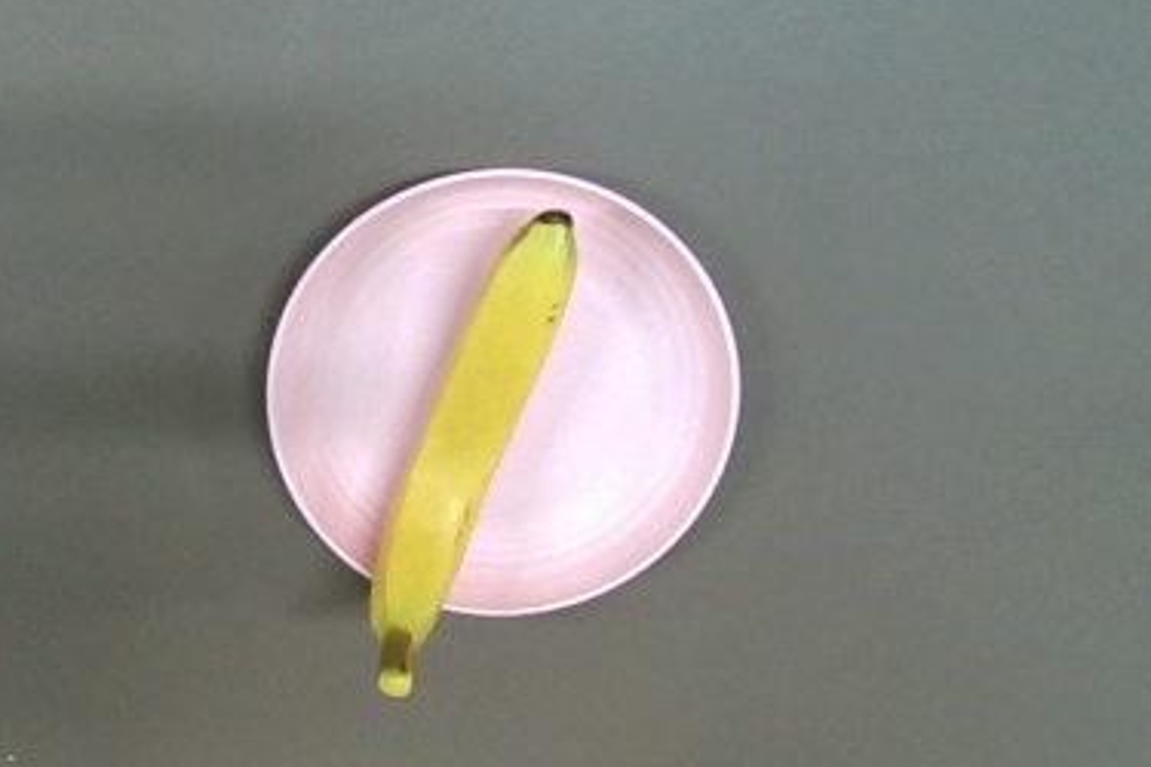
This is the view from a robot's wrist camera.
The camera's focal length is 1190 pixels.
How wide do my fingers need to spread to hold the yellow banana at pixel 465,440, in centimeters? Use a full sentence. A grasp on the yellow banana at pixel 465,440 requires a jaw opening of about 3.6 cm.
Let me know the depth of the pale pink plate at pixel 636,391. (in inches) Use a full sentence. The depth of the pale pink plate at pixel 636,391 is 20.1 in.
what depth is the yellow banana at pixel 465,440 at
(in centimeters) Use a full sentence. The range from the camera to the yellow banana at pixel 465,440 is 49.4 cm.
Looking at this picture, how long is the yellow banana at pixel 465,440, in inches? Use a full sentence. Measured end to end, the yellow banana at pixel 465,440 is approximately 7.6 in.
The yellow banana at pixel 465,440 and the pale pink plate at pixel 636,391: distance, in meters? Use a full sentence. The direct distance between the yellow banana at pixel 465,440 and the pale pink plate at pixel 636,391 works out to 0.079 m.
